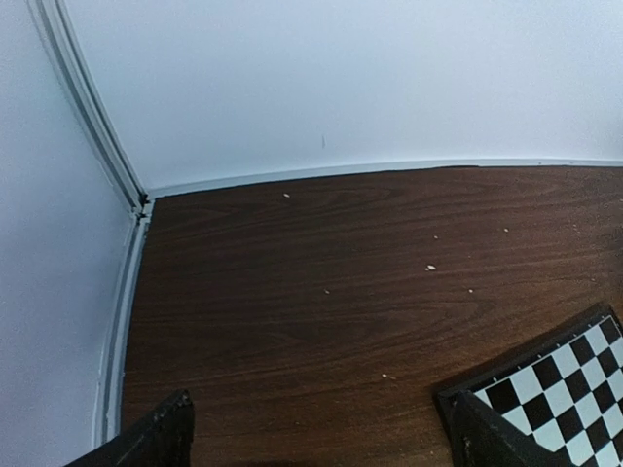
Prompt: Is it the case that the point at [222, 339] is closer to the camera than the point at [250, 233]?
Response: yes

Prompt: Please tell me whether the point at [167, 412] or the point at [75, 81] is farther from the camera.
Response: the point at [75, 81]

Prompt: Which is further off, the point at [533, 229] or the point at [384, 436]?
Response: the point at [533, 229]

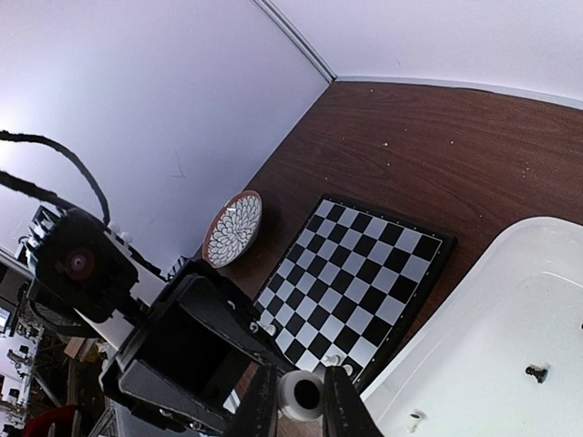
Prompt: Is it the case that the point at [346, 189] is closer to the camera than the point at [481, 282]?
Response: no

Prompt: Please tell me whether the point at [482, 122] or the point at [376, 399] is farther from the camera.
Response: the point at [482, 122]

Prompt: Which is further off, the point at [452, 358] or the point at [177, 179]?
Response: the point at [177, 179]

